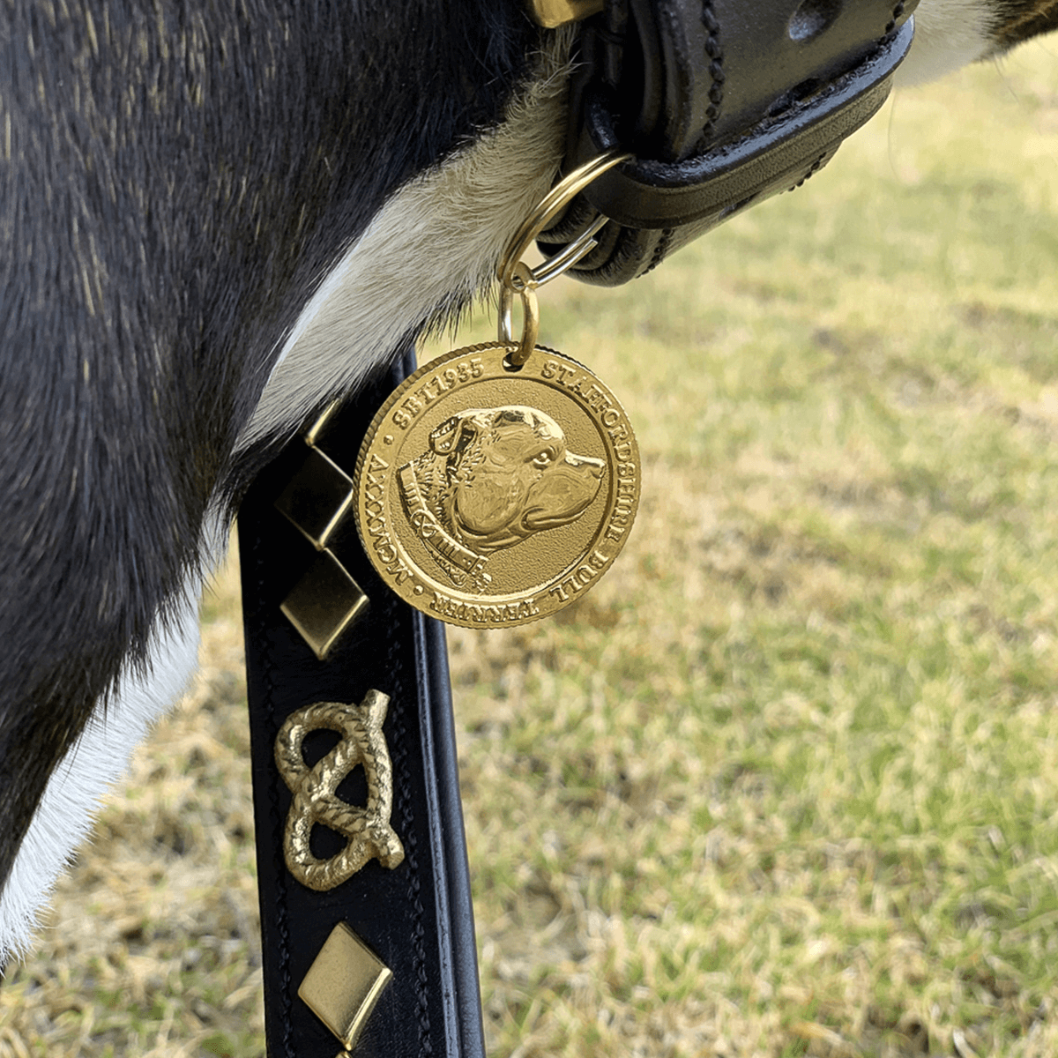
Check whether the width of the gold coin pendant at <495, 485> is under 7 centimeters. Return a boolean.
true
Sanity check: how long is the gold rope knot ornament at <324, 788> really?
2.7 centimeters
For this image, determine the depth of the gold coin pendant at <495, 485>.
22.3 centimeters
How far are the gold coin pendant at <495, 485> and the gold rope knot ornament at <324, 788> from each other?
5.2 centimeters
